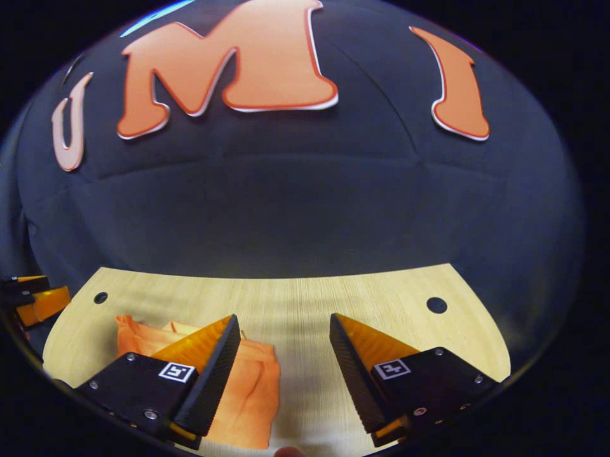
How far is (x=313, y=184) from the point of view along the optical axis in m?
0.303

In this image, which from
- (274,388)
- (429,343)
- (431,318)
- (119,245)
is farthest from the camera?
(119,245)

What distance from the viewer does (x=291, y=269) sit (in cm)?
42.4

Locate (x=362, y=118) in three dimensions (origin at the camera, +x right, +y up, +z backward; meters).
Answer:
(0.084, 0.171, -0.237)

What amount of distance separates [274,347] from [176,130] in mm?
417

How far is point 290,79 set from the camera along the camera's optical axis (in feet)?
0.646

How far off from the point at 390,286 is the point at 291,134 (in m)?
0.380

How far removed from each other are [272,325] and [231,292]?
5.32 inches

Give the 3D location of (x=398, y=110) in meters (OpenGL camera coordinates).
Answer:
(0.141, 0.191, -0.226)

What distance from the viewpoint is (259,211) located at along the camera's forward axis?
329mm

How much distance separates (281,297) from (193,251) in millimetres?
215

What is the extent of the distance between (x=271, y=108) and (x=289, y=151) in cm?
7.4

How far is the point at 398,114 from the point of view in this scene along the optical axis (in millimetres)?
229

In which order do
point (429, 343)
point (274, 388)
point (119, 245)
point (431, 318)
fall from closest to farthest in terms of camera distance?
point (274, 388) → point (429, 343) → point (431, 318) → point (119, 245)

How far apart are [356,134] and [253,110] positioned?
14.4 cm

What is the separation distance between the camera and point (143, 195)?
0.291m

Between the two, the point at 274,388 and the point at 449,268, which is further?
the point at 449,268

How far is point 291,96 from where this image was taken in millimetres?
215

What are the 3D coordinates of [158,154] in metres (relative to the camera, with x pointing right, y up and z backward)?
(-0.230, 0.140, -0.247)

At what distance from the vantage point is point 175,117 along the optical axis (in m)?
0.213

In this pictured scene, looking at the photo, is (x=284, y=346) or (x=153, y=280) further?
(x=153, y=280)

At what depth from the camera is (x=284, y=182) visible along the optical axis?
0.299 meters

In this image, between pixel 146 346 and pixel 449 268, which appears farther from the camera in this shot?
pixel 449 268
